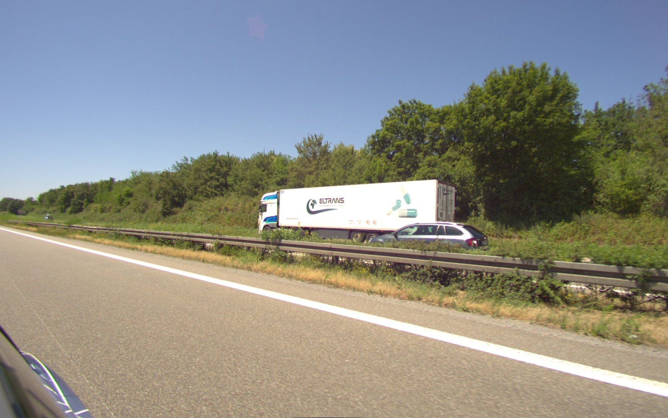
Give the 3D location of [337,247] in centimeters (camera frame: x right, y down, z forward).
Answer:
(22, 96, 867)

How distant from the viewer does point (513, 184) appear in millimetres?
26582

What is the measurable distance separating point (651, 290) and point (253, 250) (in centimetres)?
966

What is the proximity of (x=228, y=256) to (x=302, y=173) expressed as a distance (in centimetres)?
3707

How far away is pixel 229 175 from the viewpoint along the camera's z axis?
65.7m

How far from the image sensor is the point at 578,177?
27.0m

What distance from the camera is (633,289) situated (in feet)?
17.8

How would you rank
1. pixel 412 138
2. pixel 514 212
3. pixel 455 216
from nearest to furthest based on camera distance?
pixel 455 216, pixel 514 212, pixel 412 138

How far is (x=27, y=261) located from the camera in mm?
11260

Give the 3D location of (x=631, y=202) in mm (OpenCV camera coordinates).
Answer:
(20244, -337, 23235)

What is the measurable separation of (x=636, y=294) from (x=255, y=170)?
5545cm

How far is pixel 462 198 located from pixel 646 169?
14.8 m

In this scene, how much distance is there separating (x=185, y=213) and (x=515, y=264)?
65.8 m

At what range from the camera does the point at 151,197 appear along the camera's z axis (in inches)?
3135

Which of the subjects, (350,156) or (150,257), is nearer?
(150,257)

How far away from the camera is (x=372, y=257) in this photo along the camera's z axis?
7978 millimetres

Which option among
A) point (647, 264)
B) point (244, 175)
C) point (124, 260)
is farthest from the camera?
point (244, 175)

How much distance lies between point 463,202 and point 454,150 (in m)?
17.3

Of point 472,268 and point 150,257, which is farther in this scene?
point 150,257

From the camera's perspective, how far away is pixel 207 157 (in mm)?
69865

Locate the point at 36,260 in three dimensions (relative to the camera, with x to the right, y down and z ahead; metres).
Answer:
(-9.55, 1.67, 11.35)

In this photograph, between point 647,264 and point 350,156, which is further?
point 350,156

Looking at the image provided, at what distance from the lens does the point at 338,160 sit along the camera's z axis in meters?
43.1
